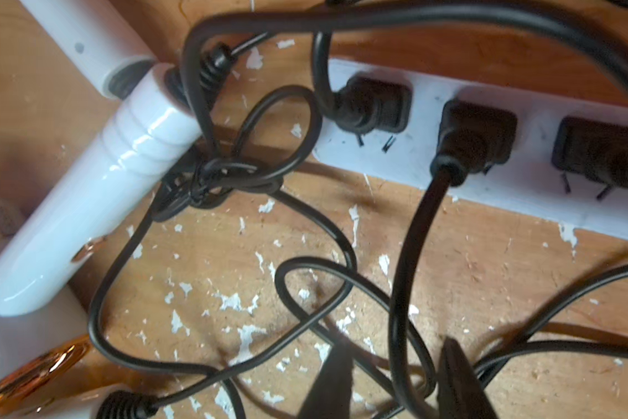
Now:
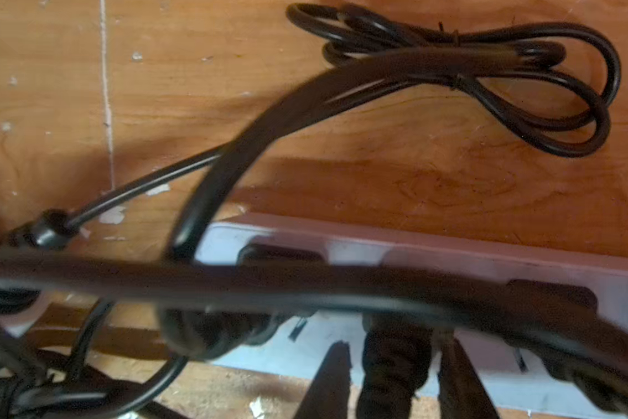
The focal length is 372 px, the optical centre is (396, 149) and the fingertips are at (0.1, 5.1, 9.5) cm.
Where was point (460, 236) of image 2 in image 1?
[526, 89]
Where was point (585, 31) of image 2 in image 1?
out of view
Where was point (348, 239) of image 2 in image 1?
[430, 76]
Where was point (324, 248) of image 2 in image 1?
[411, 84]
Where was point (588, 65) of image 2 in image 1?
out of view
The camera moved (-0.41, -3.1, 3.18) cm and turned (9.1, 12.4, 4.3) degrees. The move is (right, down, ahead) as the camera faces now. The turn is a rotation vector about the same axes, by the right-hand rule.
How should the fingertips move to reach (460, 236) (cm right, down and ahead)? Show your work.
Same point in image 1: (526, 89)
Lens distortion: small, but non-square pixels can throw off triangulation
Depth by eye: about 14.7 cm
Right of the camera: about 2.5 cm
Down from the camera: about 3.2 cm
From the fingertips = (right, down, depth) - fingertips = (2.5, 3.2, 14.7) - (0.1, 5.1, 9.5) = (2.4, -1.9, 5.2) cm
Between the fingers? no
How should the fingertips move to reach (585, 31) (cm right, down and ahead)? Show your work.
Same point in image 1: out of view, so can't triangulate
Depth by eye: about 14.2 cm
Right of the camera: about 7.2 cm
Down from the camera: about -4.2 cm
From the fingertips = (right, down, depth) - fingertips = (7.2, -4.2, 14.2) - (0.1, 5.1, 9.5) = (7.1, -9.3, 4.7) cm
Between the fingers? no
